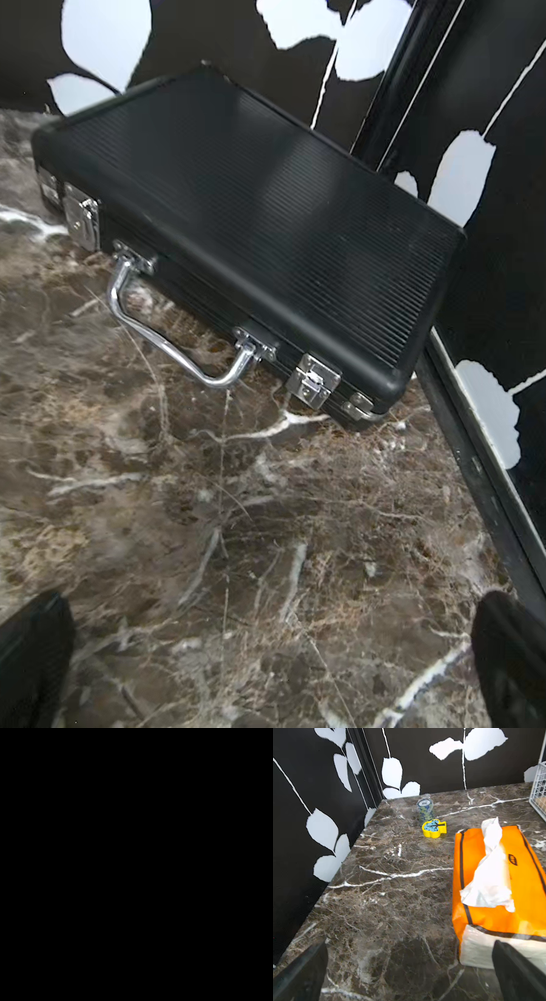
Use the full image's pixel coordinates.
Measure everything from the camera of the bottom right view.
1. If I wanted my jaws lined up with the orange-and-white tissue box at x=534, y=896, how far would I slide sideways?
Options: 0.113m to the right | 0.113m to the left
0.113m to the right
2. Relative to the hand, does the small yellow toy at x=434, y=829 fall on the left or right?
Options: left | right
right
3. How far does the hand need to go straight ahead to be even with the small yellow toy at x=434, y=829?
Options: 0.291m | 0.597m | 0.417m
0.291m
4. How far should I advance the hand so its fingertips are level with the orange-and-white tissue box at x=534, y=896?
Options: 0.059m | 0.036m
0.059m
